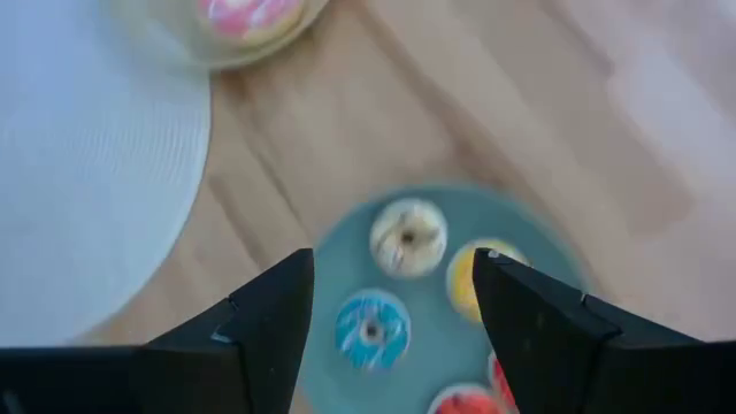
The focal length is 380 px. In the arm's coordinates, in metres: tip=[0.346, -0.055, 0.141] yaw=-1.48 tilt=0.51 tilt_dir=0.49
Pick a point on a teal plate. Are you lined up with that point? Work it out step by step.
Teal plate: pixel (552, 265)
Going straight down, the gripper lands at: (426, 254)
Error right in the picture: about 0.076 m
Error up in the picture: about -0.006 m
Picture right, in the arm's axes = (cos(yaw), sin(yaw)) = (cos(-1.48), sin(-1.48)) = (0.091, -0.996)
Picture up, in the arm's axes = (-sin(yaw), cos(yaw)) = (0.996, 0.091)
Move = error right * picture right + error up * picture up = 0.076 * (0.091, -0.996) + (-0.006) * (0.996, 0.091) = (0.001, -0.076) m
Goal = tip + move = (0.346, -0.055) + (0.001, -0.076) = (0.347, -0.131) m
Length of the move = sqrt(0.001^2 + (-0.076)^2) = 0.076 m
Lined up (within 0.02 m)? 0.076 >= 0.02, so no
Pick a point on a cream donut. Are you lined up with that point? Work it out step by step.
Cream donut: pixel (409, 235)
Going straight down, the gripper lands at: (426, 254)
Error right in the picture: about -0.010 m
Error up in the picture: about 0.012 m
Picture right, in the arm's axes = (cos(yaw), sin(yaw)) = (cos(-1.48), sin(-1.48)) = (0.091, -0.996)
Picture up, in the arm's axes = (-sin(yaw), cos(yaw)) = (0.996, 0.091)
Move = error right * picture right + error up * picture up = -0.010 * (0.091, -0.996) + 0.012 * (0.996, 0.091) = (0.011, 0.011) m
Goal = tip + move = (0.346, -0.055) + (0.011, 0.011) = (0.357, -0.044) m
Length of the move = sqrt(0.011^2 + 0.011^2) = 0.016 m
Lined up (within 0.02 m)? 0.016 < 0.02, so yes
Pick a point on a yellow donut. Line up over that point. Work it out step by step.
Yellow donut: pixel (462, 281)
Going straight down, the gripper lands at: (426, 254)
Error right in the picture: about 0.022 m
Error up in the picture: about -0.016 m
Picture right, in the arm's axes = (cos(yaw), sin(yaw)) = (cos(-1.48), sin(-1.48)) = (0.091, -0.996)
Picture up, in the arm's axes = (-sin(yaw), cos(yaw)) = (0.996, 0.091)
Move = error right * picture right + error up * picture up = 0.022 * (0.091, -0.996) + (-0.016) * (0.996, 0.091) = (-0.014, -0.023) m
Goal = tip + move = (0.346, -0.055) + (-0.014, -0.023) = (0.332, -0.078) m
Length of the move = sqrt((-0.014)^2 + (-0.023)^2) = 0.027 m
Already lined up (within 0.02 m)? 0.027 >= 0.02, so no
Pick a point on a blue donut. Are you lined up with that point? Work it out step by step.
Blue donut: pixel (373, 328)
Going straight down, the gripper lands at: (426, 254)
Error right in the picture: about -0.034 m
Error up in the picture: about -0.047 m
Picture right, in the arm's axes = (cos(yaw), sin(yaw)) = (cos(-1.48), sin(-1.48)) = (0.091, -0.996)
Picture up, in the arm's axes = (-sin(yaw), cos(yaw)) = (0.996, 0.091)
Move = error right * picture right + error up * picture up = -0.034 * (0.091, -0.996) + (-0.047) * (0.996, 0.091) = (-0.050, 0.030) m
Goal = tip + move = (0.346, -0.055) + (-0.050, 0.030) = (0.296, -0.025) m
Length of the move = sqrt((-0.050)^2 + 0.030^2) = 0.058 m
Lined up (within 0.02 m)? 0.058 >= 0.02, so no
